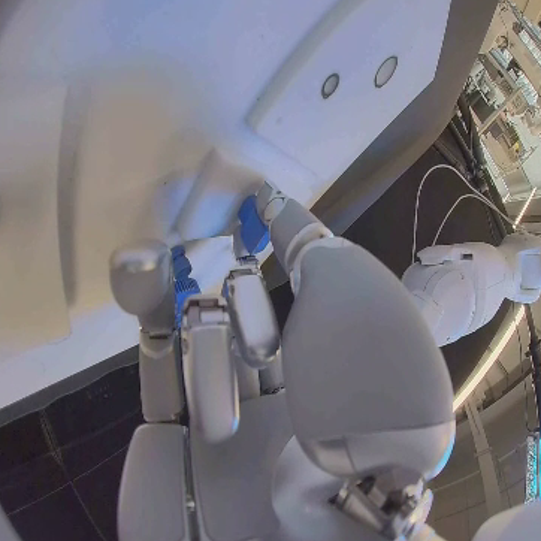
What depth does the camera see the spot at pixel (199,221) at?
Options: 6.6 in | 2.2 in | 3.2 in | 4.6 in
4.6 in
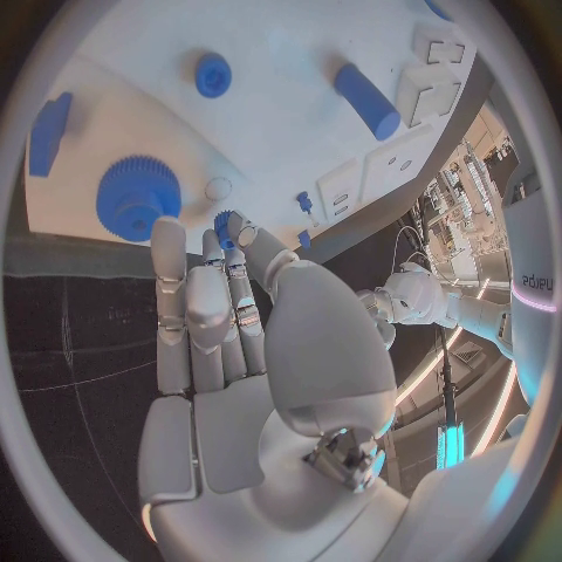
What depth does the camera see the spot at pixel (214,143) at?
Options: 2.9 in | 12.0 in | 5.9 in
2.9 in
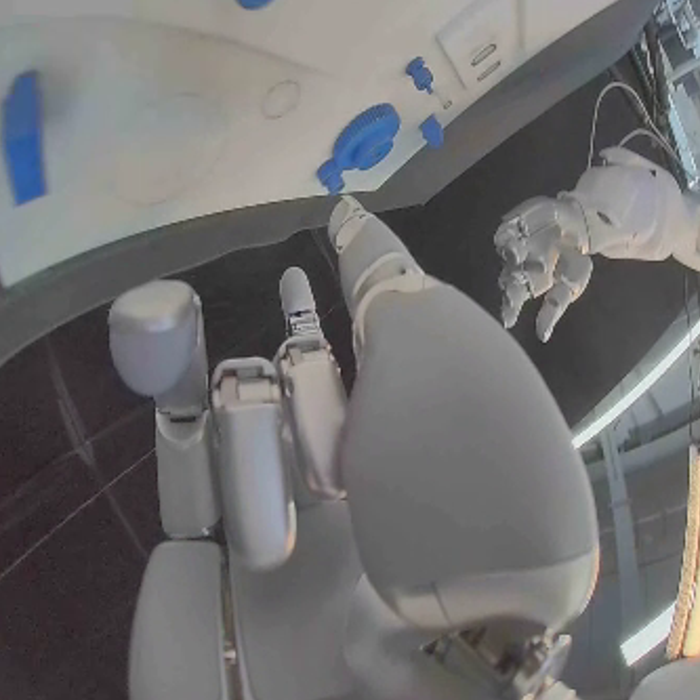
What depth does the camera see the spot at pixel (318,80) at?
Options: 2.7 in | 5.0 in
5.0 in
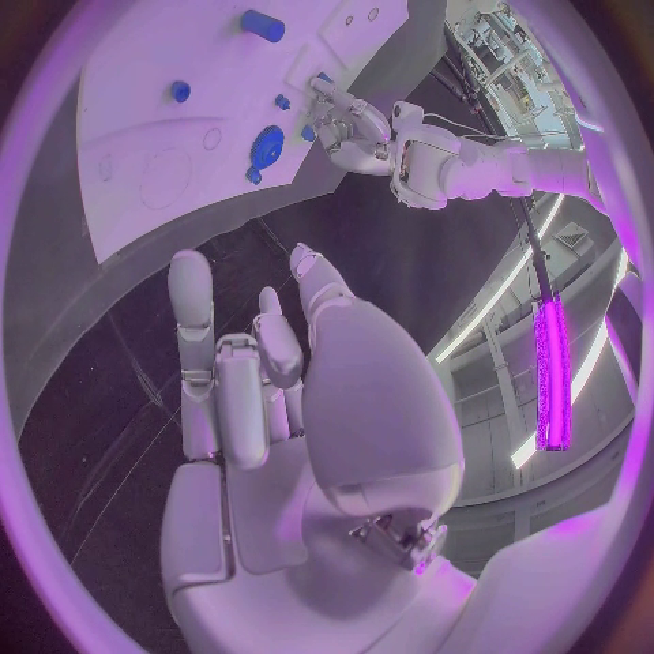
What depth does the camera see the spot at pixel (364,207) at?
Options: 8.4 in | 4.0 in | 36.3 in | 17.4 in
36.3 in
